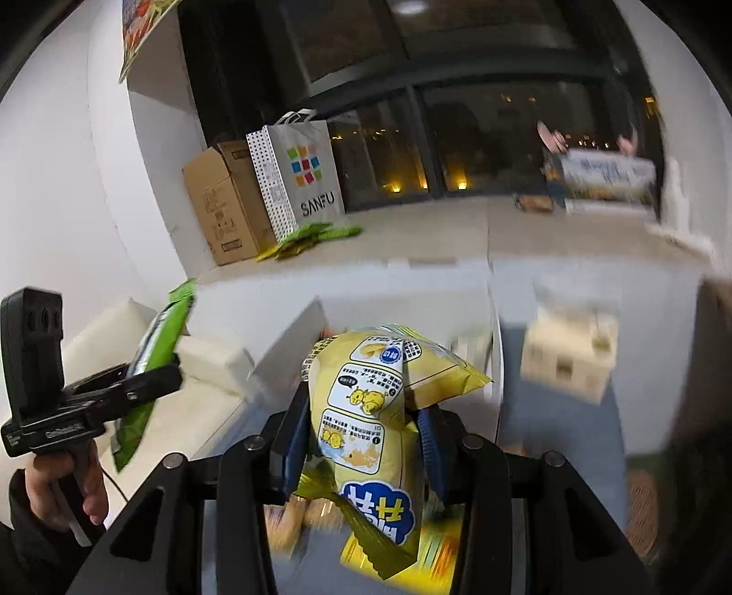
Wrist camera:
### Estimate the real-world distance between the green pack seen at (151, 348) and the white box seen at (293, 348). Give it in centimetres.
It's about 27.5 cm.

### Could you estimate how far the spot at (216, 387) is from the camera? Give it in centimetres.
93.9 cm, roughly.

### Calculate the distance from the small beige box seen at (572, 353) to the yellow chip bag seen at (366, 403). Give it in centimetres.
My estimate is 30.6 cm.

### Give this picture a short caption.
Gripper holding a yellow snack packet

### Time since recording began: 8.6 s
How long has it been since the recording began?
It has been 8.6 s since the recording began.

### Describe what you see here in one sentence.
A black gripper holds a yellow snack packet in front of an open white box, while a person's hand at the left holds another black gripper with a green packet, and a windowsill with a bag and a box stands before dark night-time windows.

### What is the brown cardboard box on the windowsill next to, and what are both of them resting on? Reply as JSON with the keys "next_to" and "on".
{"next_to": "white SANFU bag", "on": "windowsill"}

